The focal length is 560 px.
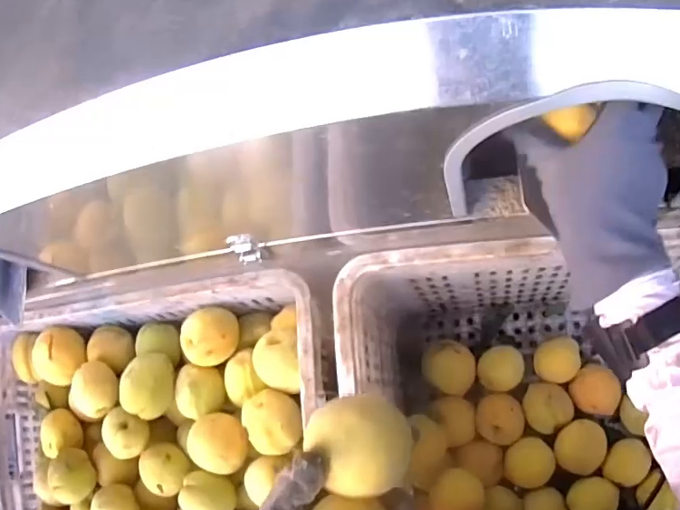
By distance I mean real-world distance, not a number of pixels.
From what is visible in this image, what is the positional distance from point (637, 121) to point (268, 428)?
0.465m

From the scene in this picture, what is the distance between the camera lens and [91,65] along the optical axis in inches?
12.95

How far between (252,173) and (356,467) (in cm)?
42.7

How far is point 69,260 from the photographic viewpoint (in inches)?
28.13

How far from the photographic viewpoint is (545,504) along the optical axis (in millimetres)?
638

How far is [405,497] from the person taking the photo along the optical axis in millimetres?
354

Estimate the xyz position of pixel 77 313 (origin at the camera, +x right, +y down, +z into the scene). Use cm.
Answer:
(-34.9, 6.2, 67.0)

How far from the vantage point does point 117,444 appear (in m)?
0.633

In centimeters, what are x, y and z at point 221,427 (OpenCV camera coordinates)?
(-14.4, 19.2, 61.5)

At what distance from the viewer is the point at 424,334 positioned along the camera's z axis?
0.804 m

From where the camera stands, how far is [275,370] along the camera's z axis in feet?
1.982

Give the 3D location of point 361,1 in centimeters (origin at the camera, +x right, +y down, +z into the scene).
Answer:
(0.5, -13.8, 28.3)

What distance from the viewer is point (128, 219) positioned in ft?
2.287

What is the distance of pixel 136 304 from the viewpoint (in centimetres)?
63.1
